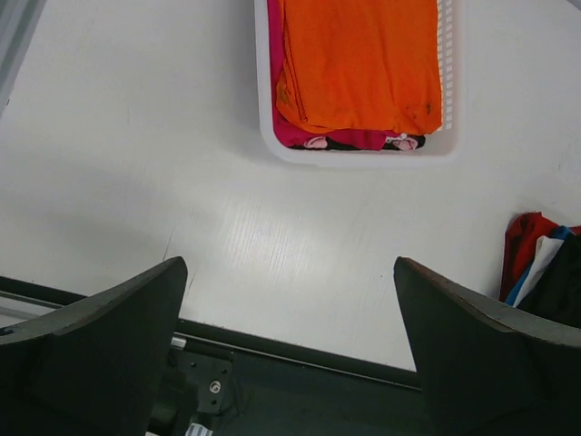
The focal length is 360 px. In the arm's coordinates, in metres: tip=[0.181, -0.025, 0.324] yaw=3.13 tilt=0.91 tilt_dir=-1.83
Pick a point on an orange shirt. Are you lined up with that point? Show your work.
Orange shirt: pixel (359, 67)
Going straight down, the gripper lands at: (216, 234)
Error right in the picture ~ 0.152 m
Error up in the picture ~ 0.190 m
Picture right, in the arm's axes = (cos(yaw), sin(yaw)) = (cos(3.13), sin(3.13)) = (-1.000, 0.012)
Picture up, in the arm's axes = (-sin(yaw), cos(yaw)) = (-0.012, -1.000)
Move = error right * picture right + error up * picture up = 0.152 * (-1.000, 0.012) + 0.190 * (-0.012, -1.000) = (-0.154, -0.188) m
Goal = tip + move = (0.181, -0.025) + (-0.154, -0.188) = (0.027, -0.213) m
Length of the move = sqrt((-0.154)**2 + (-0.188)**2) = 0.243 m
Lined up (within 0.02 m)? 0.243 >= 0.02, so no
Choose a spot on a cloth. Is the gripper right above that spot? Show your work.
Cloth: pixel (366, 140)
Going straight down, the gripper lands at: (216, 234)
Error right in the picture ~ 0.175 m
Error up in the picture ~ 0.115 m
Picture right, in the arm's axes = (cos(yaw), sin(yaw)) = (cos(3.13), sin(3.13)) = (-1.000, 0.012)
Picture up, in the arm's axes = (-sin(yaw), cos(yaw)) = (-0.012, -1.000)
Move = error right * picture right + error up * picture up = 0.175 * (-1.000, 0.012) + 0.115 * (-0.012, -1.000) = (-0.176, -0.113) m
Goal = tip + move = (0.181, -0.025) + (-0.176, -0.113) = (0.005, -0.138) m
Length of the move = sqrt((-0.176)**2 + (-0.113)**2) = 0.209 m
Lined up (within 0.02 m)? 0.209 >= 0.02, so no
